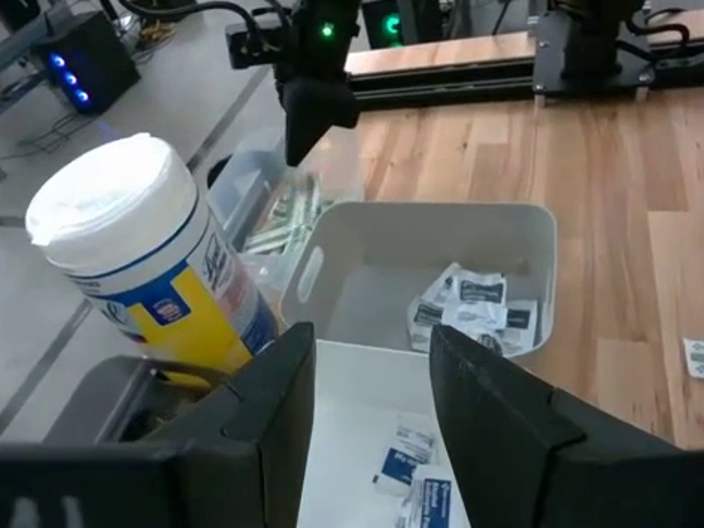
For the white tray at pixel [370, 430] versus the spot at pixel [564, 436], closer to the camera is the spot at pixel [564, 436].
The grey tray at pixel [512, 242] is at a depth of 403 millimeters.
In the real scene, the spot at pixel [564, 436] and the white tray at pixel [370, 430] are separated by 321 millimeters, point to point.
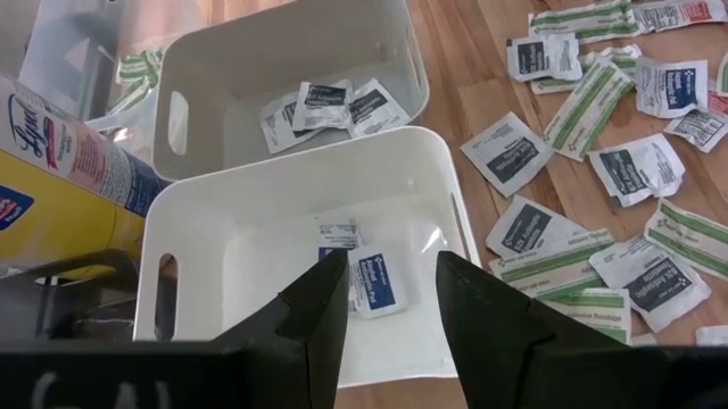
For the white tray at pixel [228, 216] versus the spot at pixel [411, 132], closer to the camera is the spot at pixel [411, 132].
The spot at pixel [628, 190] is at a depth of 254 millimeters.
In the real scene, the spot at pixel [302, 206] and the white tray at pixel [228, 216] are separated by 57 millimeters, point to point.
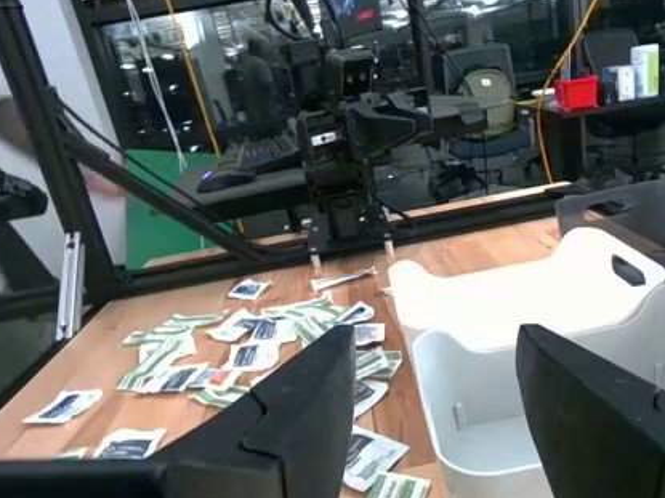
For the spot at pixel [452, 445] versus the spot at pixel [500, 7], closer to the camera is the spot at pixel [452, 445].
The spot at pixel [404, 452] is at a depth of 348 millimeters.
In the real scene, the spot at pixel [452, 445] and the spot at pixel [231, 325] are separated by 333 millimeters, point to point.
